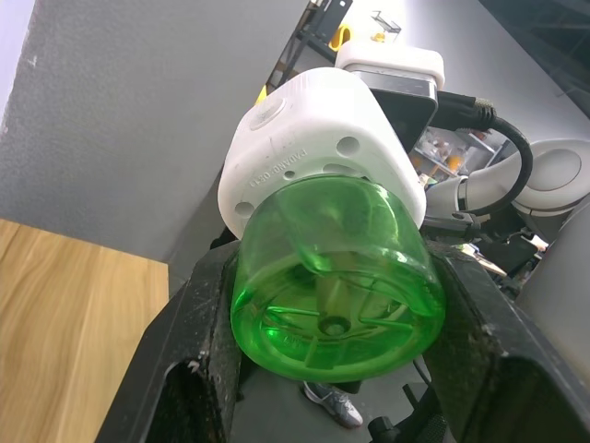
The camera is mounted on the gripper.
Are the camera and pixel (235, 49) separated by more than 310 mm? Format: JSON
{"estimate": true}
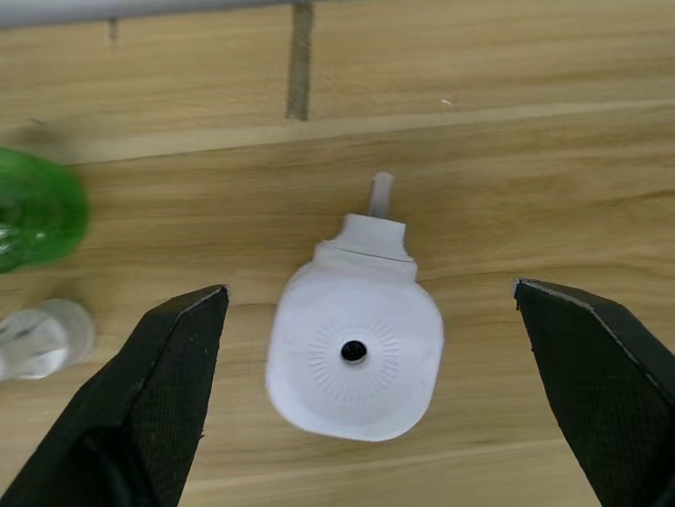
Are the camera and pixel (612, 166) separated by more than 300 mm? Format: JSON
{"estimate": false}
